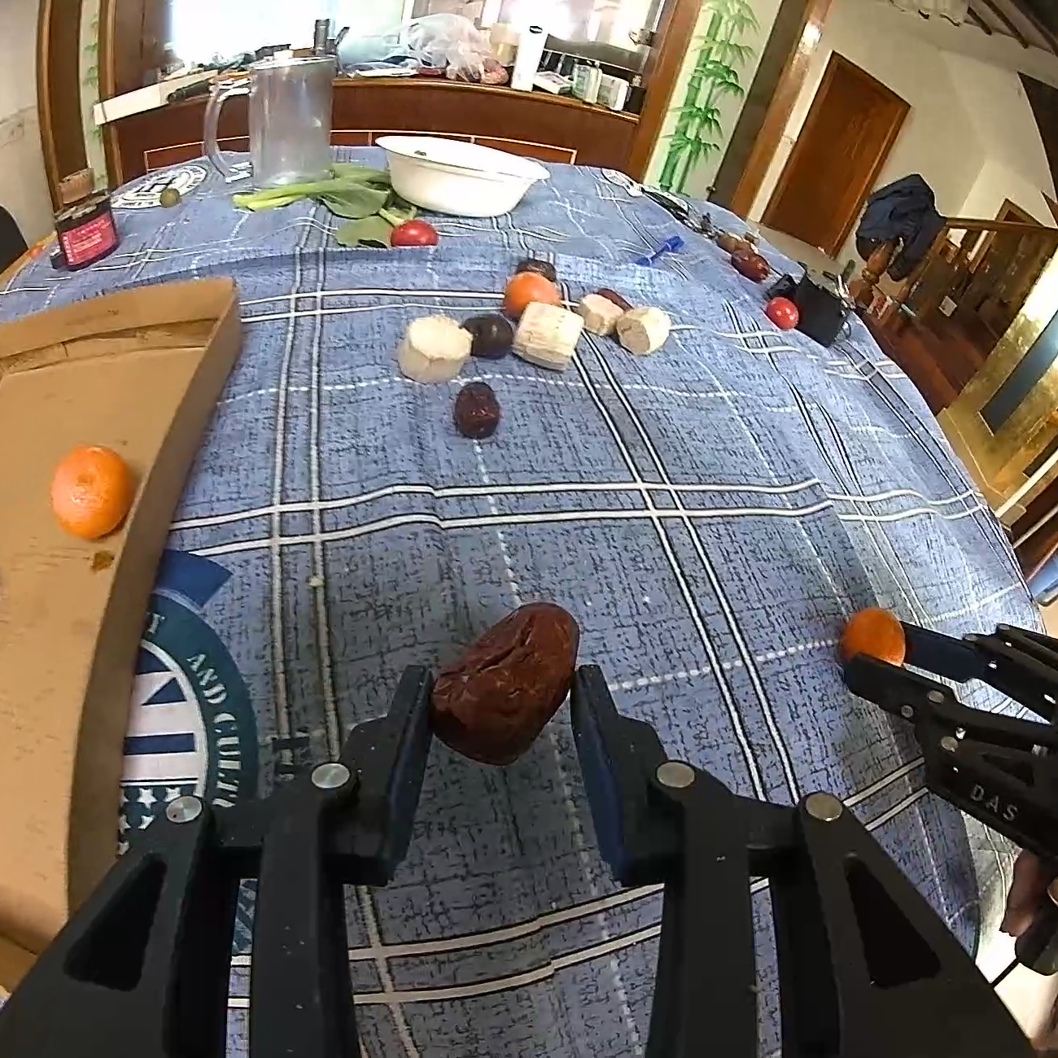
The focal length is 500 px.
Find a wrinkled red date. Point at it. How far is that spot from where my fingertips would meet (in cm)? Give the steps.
Where the fingertips would meet: pixel (502, 678), depth ≈ 13.1 cm
Wrinkled red date: pixel (507, 684), depth ≈ 10.7 cm
Ahead = object depth − fingertip depth = 10.7 − 13.1 = -2.4 cm
Right of the fingertips ≈ 0.1 cm
Down from the fingertips ≈ -0.5 cm
Distance = √(ahead² + right² + down²) = √((-2.4)² + 0.1² + (-0.5)²) = 2.5 cm
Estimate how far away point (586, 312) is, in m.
0.277
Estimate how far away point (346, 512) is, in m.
0.183
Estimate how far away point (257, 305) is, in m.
0.244
